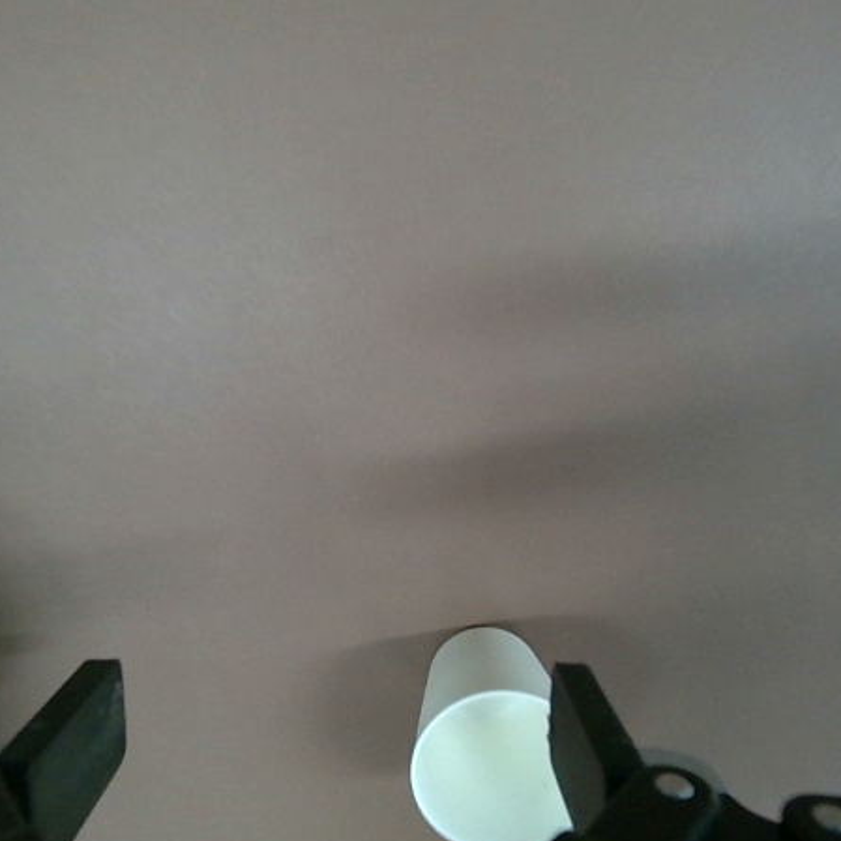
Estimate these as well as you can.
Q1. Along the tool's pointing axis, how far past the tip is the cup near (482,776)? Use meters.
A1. 0.175 m

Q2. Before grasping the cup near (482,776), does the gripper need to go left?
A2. nope

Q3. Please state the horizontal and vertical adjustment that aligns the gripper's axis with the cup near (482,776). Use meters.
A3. right by 0.058 m / down by 0.122 m

